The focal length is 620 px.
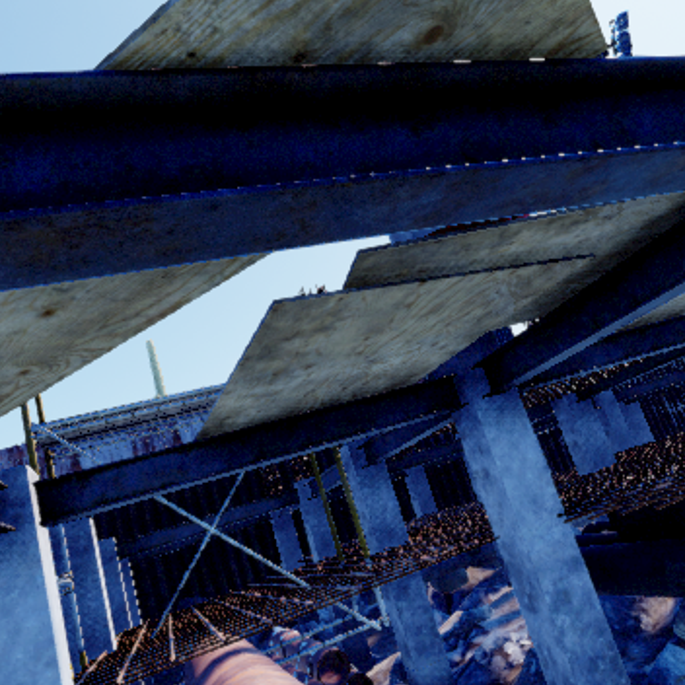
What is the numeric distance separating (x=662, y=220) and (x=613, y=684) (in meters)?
4.84

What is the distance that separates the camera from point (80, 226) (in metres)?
1.44

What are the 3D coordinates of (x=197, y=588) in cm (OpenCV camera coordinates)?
(-525, 908, 2375)

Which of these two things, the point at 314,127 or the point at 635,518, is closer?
the point at 314,127

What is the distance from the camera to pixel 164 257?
1.69 m

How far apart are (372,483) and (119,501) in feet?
20.7

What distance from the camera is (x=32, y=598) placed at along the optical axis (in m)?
5.35

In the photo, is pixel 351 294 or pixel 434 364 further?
pixel 434 364

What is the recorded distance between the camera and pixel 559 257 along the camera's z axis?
4277 mm

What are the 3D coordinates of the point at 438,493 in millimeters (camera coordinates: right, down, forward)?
(4329, 6570, 27191)

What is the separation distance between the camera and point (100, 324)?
2930 mm

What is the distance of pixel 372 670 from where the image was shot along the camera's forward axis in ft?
49.1

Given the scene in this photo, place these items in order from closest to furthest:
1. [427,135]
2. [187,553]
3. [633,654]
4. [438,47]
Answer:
[438,47] → [427,135] → [633,654] → [187,553]

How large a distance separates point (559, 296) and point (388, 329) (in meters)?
1.85

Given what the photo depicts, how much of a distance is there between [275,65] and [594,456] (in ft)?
42.2

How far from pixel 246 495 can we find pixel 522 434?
1986 centimetres

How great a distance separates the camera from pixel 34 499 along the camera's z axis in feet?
18.7

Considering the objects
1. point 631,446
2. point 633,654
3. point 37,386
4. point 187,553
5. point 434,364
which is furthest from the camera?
point 187,553

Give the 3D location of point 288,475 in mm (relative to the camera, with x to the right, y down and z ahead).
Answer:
(-2070, 5412, 25833)

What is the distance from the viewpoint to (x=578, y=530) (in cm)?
2049

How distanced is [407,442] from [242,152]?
8.01m

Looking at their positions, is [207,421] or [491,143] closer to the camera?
[491,143]

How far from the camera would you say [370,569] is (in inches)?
361
